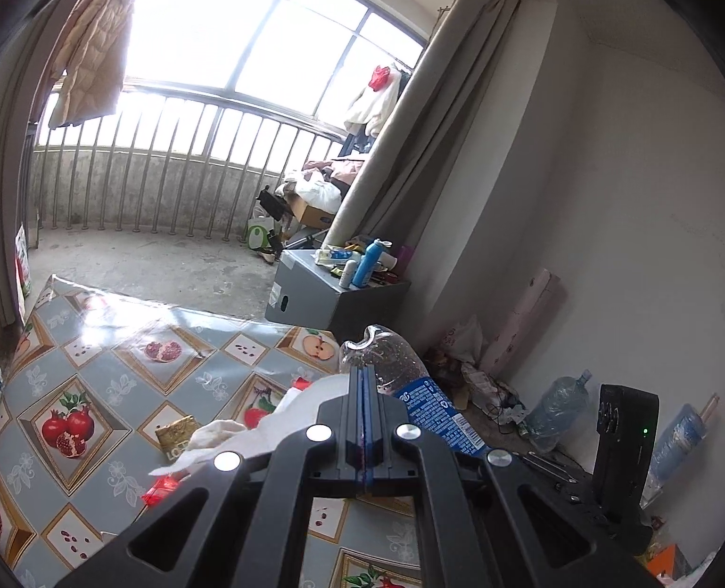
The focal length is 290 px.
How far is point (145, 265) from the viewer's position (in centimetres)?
129.7

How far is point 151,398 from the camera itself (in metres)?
0.290

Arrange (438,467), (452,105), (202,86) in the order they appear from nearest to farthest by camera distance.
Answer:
(438,467) → (452,105) → (202,86)

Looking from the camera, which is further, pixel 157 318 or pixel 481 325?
pixel 481 325

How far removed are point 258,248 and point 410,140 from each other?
1313mm

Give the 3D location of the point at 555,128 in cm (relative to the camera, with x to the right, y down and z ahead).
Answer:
(112.1, -97.9, 120.2)

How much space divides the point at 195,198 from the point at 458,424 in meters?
2.148

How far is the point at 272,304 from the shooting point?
4.023 ft

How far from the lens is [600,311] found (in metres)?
1.199

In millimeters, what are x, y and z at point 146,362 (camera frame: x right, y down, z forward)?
(-318, 98, 332)

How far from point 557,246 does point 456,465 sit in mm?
1780

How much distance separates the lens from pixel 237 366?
1.364 ft

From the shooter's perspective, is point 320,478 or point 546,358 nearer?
point 320,478

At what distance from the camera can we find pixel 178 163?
1.532 m

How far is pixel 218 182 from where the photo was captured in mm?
1779

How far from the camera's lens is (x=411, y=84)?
1.058m

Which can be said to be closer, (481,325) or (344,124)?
(481,325)

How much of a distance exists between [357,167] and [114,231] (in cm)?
171.7

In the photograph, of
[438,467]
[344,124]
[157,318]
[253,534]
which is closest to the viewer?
[253,534]

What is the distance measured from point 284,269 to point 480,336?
1118 millimetres

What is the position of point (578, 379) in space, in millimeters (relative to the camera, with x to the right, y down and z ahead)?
(1131, 430, 1151)

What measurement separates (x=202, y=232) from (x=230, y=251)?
12.27 inches

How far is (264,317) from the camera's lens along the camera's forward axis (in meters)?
1.339
